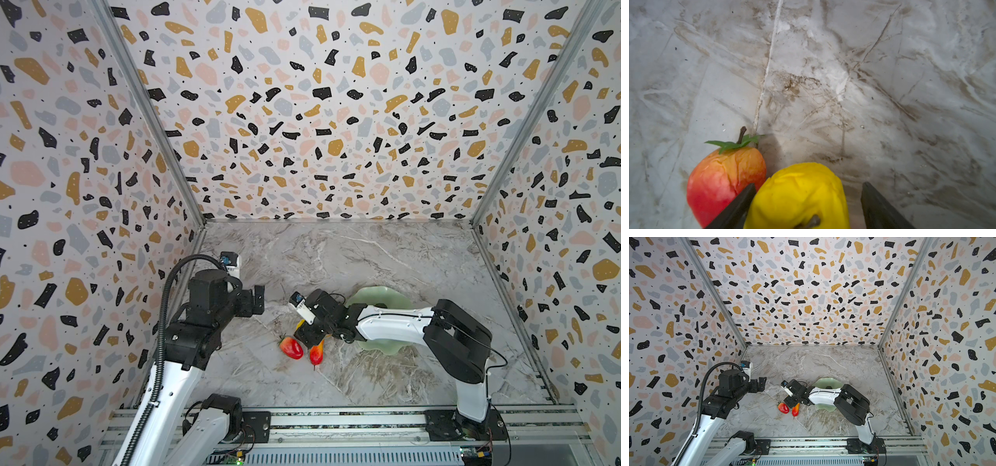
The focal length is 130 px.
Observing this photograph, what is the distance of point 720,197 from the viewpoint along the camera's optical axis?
0.296 ft

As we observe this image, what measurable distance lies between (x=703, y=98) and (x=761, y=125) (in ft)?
0.269

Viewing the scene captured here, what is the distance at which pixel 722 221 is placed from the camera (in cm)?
6.1

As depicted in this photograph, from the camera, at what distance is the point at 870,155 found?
13.5 cm

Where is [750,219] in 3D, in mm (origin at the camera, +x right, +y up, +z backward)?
(-35, -55, -74)

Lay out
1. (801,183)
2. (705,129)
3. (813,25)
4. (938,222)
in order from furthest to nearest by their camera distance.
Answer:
(813,25) > (705,129) > (938,222) > (801,183)

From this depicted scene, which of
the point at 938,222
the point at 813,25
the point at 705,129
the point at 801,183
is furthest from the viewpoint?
the point at 813,25

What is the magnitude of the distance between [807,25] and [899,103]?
0.460ft

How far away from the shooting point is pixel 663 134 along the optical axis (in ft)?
0.497

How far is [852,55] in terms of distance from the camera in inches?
6.25

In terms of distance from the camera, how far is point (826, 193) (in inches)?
2.94

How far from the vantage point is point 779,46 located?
0.548 ft

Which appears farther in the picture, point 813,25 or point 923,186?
point 813,25

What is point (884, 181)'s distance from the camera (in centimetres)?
12.9

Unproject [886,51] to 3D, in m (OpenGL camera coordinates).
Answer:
(0.086, 0.069, -0.157)

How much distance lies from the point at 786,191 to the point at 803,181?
11mm

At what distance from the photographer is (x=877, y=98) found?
0.480 feet

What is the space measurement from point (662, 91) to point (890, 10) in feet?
0.994

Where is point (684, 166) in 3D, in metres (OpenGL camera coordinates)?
(-0.141, -0.053, -0.143)

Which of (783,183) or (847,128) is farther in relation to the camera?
(847,128)

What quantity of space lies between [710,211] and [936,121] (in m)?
0.209

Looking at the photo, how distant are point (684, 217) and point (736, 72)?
15.4cm
